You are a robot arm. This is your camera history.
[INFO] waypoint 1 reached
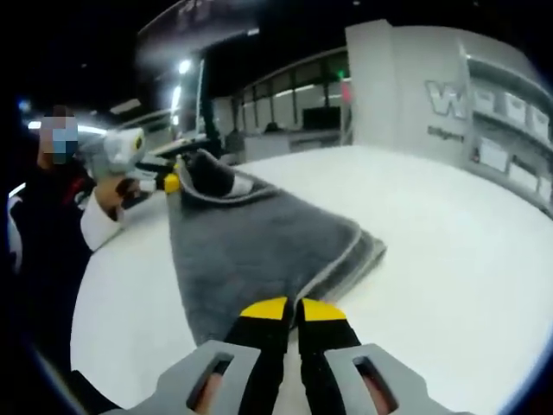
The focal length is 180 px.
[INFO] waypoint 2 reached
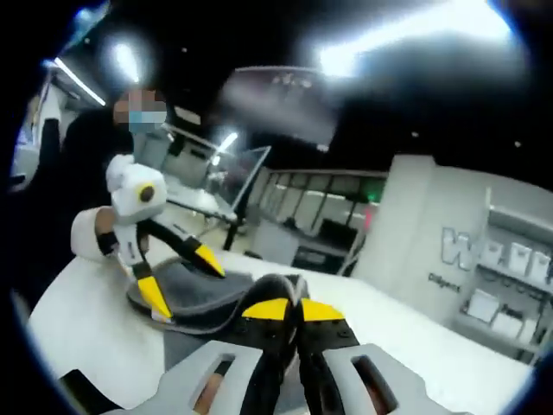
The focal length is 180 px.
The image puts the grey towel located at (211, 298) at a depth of 280 millimeters.
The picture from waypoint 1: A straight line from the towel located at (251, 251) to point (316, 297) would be 76 millimeters long.
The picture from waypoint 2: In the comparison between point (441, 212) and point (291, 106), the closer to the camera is point (291, 106).
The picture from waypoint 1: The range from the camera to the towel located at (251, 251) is 165 millimeters.
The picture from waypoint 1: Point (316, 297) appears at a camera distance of 115 millimeters.
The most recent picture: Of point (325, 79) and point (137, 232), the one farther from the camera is point (325, 79).
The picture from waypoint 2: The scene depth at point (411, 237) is 2133 millimeters.
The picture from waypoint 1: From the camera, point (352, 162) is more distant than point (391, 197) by 263 millimeters.
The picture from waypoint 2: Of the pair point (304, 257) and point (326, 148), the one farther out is point (304, 257).
